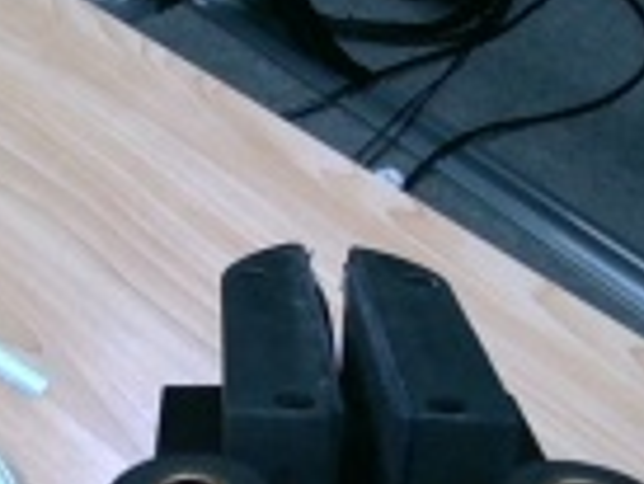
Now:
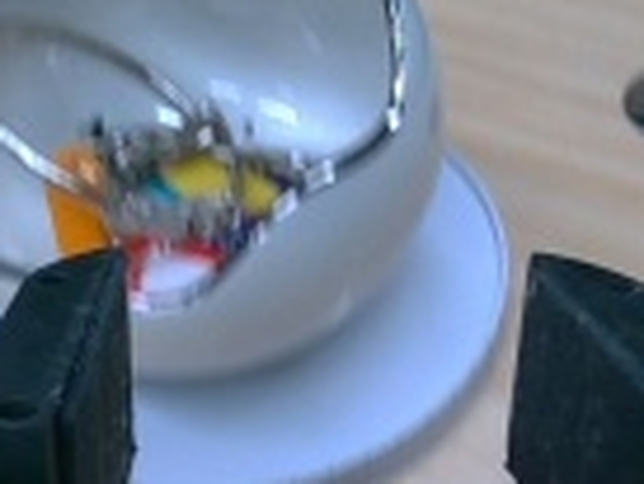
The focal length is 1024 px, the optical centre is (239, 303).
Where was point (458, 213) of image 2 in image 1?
out of view
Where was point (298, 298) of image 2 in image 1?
out of view
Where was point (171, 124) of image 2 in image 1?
out of view
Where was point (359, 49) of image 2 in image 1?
out of view
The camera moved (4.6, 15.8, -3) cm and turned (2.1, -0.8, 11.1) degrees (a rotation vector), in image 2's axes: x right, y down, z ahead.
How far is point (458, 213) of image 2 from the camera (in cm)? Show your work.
Same point in image 1: out of view, so can't triangulate
Depth ≈ 31.6 cm
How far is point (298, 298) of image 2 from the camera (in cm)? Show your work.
Same point in image 1: out of view, so can't triangulate
Depth ≈ 23.7 cm
